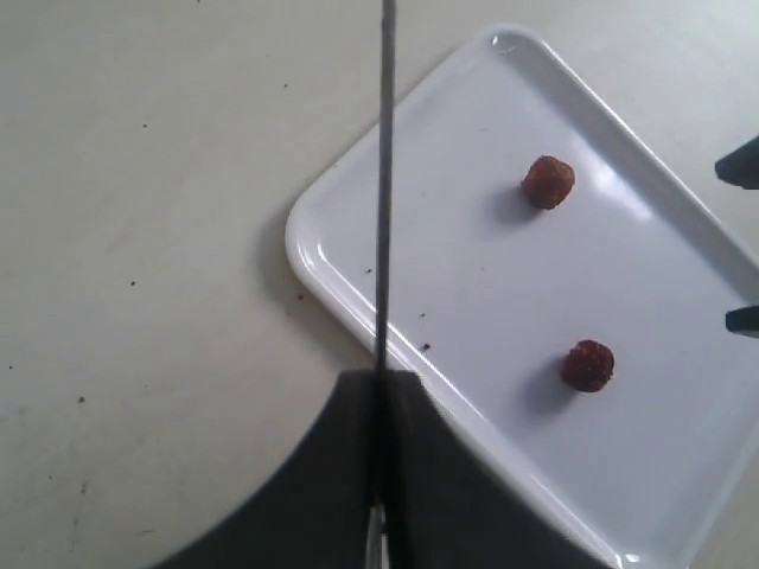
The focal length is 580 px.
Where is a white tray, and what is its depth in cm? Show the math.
Pixel: (631, 467)
Edge pixels: (396, 132), (736, 478)
Apparent span = √((736 − 396)² + (478 − 132)²) = 485 px
True span ≈ 25.8 cm
Distance from the camera = focal length × true span ÷ apparent span = 580 × 25.8 ÷ 485 = 30.9 cm
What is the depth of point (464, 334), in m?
0.29
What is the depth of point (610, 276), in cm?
32.0
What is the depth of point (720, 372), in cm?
32.7
